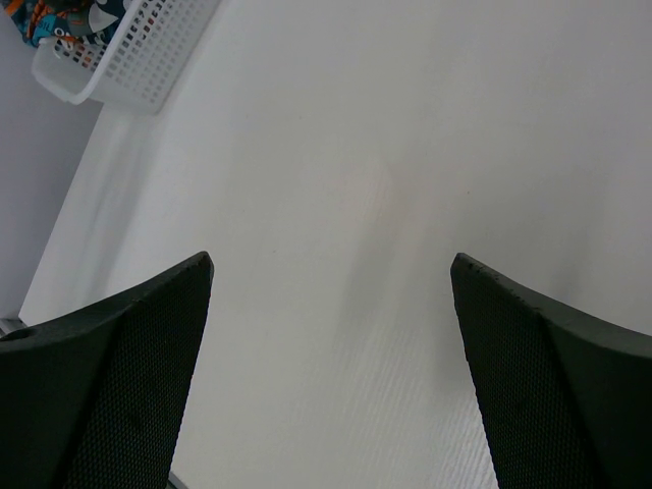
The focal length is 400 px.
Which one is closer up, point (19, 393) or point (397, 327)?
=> The closer one is point (19, 393).
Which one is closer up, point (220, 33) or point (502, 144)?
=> The closer one is point (502, 144).
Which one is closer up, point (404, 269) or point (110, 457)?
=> The closer one is point (110, 457).
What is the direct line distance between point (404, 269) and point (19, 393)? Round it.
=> About 26 cm, straight-line.
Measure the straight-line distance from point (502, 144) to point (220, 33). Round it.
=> Roughly 45 cm.
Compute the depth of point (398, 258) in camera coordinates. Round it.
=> Point (398, 258) sits about 31 cm away.
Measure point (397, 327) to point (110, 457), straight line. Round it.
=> I get 23 cm.
